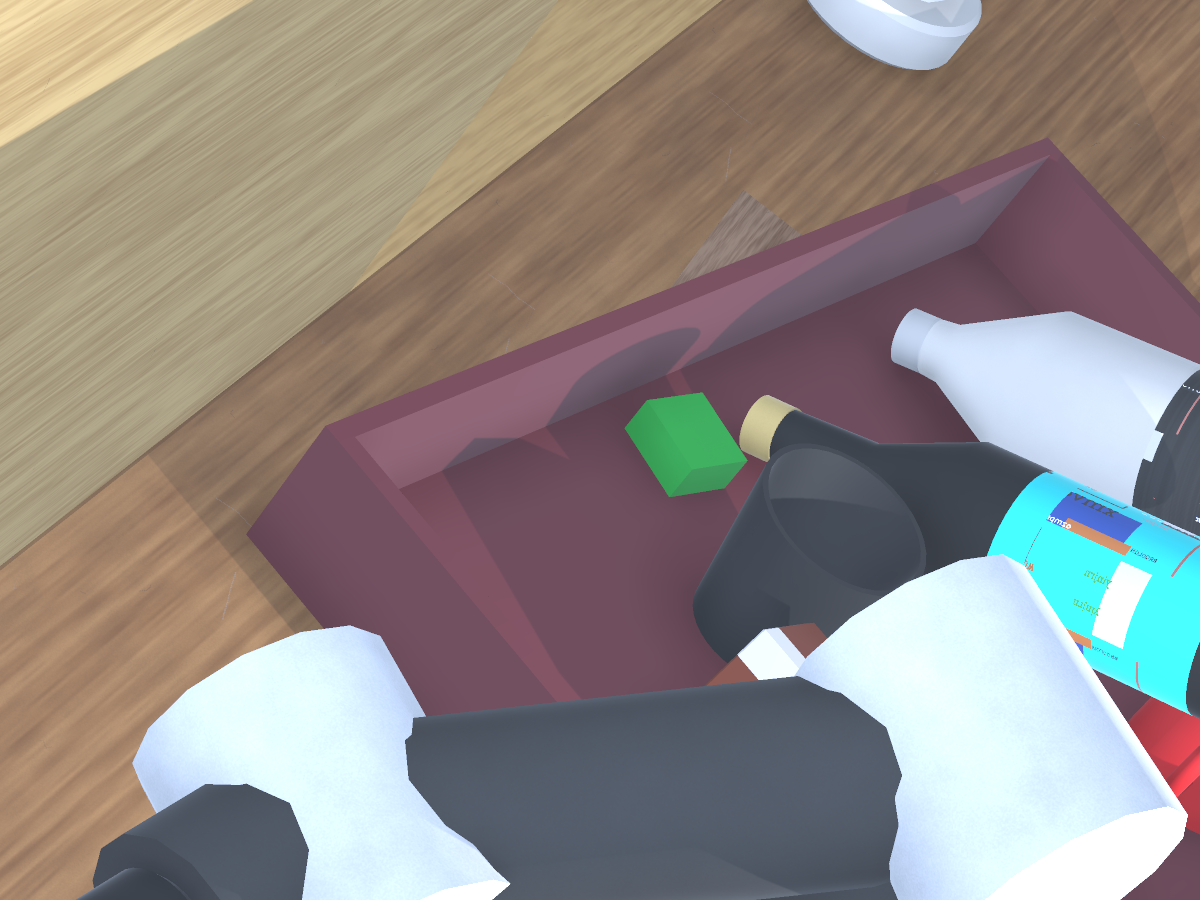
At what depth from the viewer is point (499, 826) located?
50.09 inches

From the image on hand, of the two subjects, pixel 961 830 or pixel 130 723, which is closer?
pixel 961 830

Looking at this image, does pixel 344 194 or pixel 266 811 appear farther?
pixel 344 194

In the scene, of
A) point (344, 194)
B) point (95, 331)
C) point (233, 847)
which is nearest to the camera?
point (233, 847)

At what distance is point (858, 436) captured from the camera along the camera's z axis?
6.383ft

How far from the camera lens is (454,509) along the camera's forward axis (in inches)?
72.35

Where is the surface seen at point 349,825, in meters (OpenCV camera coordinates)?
(-0.078, 0.116, 1.260)

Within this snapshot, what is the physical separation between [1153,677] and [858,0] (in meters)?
0.55

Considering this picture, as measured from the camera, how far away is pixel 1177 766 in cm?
195.3

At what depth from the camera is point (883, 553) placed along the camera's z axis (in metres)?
1.88

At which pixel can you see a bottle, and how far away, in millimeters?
(1050, 529), 1864 millimeters

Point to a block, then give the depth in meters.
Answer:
[685,444], 1.921 meters

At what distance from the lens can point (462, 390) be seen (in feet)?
5.83

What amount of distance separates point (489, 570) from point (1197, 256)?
65.6 centimetres

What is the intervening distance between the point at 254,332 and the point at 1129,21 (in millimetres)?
670

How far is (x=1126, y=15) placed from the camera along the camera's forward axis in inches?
96.96

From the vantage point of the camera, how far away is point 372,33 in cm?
236.0

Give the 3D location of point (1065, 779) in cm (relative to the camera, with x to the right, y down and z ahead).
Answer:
(14.4, 10.2, 125.5)

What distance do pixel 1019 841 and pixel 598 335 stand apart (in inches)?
25.33
